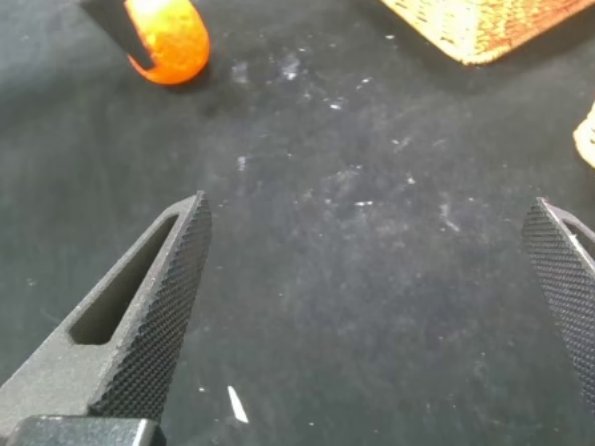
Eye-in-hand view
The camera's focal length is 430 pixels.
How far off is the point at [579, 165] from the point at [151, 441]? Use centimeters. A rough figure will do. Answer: I'd say 29 cm.
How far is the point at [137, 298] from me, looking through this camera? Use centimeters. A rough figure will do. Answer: Roughly 10 cm from the viewpoint.
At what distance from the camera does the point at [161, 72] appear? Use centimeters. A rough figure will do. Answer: 38 cm from the camera.
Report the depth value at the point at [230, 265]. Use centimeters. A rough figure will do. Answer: Roughly 30 cm from the viewpoint.
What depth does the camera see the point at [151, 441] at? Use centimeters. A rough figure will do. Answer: Depth: 7 cm.
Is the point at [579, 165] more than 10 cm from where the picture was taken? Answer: yes
